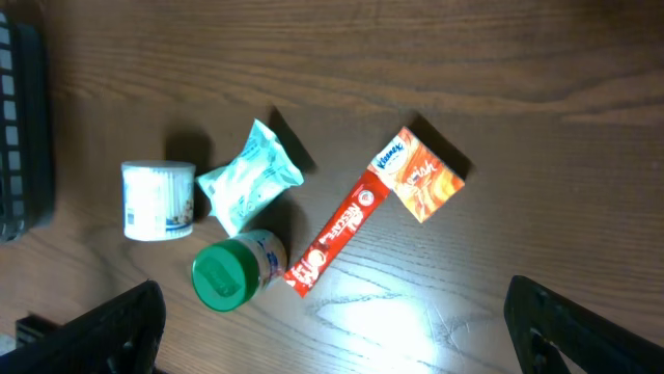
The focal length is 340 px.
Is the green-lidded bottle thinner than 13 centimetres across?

yes

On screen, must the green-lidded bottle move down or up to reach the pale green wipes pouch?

up

